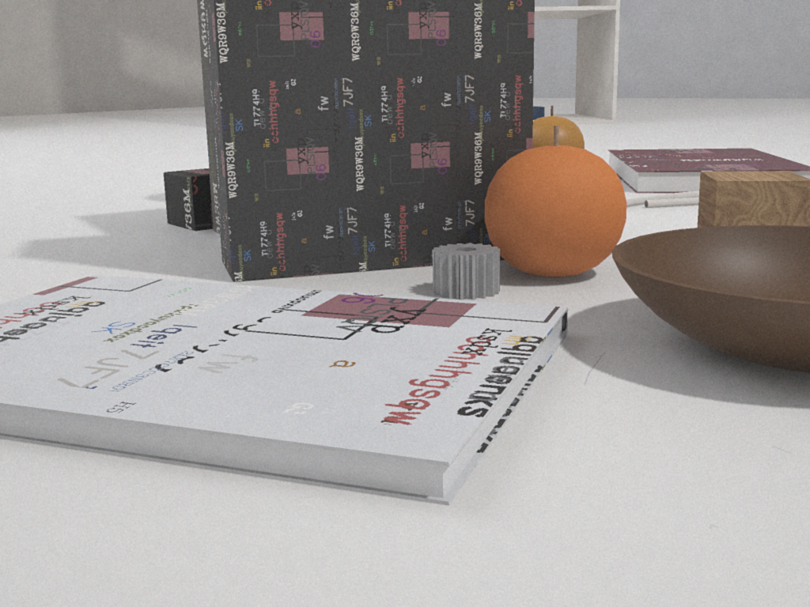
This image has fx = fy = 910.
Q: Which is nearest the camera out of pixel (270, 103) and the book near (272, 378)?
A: the book near (272, 378)
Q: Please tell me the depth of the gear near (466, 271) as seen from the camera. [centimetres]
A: 42.7 centimetres
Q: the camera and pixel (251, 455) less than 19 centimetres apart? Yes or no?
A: no
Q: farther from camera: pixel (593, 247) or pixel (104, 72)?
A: pixel (104, 72)
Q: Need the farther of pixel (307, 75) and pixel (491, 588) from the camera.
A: pixel (307, 75)
